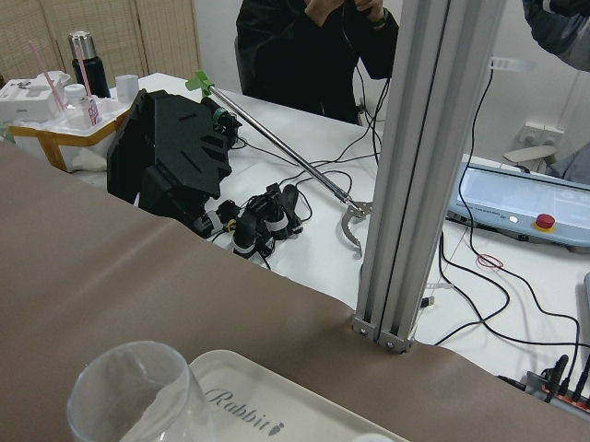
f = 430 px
Which one is closer to the lens, the point at (357, 354) or the point at (185, 203), in this image?
Answer: The point at (357, 354).
Which lies at a shorter distance from the camera: the point at (324, 309) or the point at (113, 53)?
Answer: The point at (324, 309).
i need the depth for the point at (349, 213)
Report lengths in m. Round it.
Answer: Around 0.84 m.
